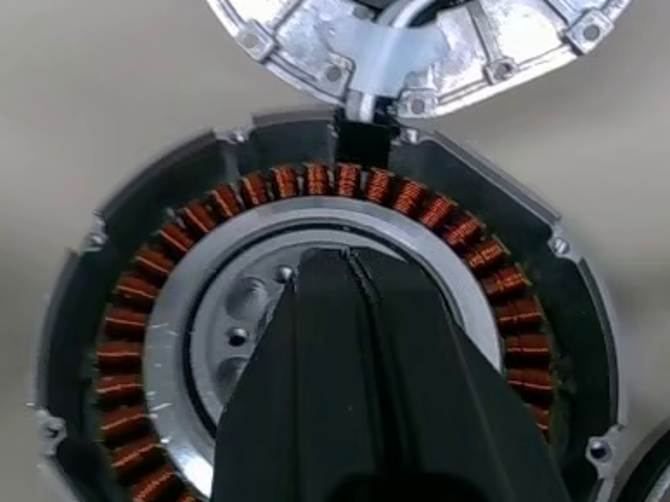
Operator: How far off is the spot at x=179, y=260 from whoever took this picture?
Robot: 12.6cm.
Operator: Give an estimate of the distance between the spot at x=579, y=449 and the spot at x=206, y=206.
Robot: 7.6cm.
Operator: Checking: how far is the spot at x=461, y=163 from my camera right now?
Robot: 13.0cm.
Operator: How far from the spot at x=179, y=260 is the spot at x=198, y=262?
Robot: 0.5cm.
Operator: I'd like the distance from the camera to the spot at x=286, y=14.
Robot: 12.9cm.
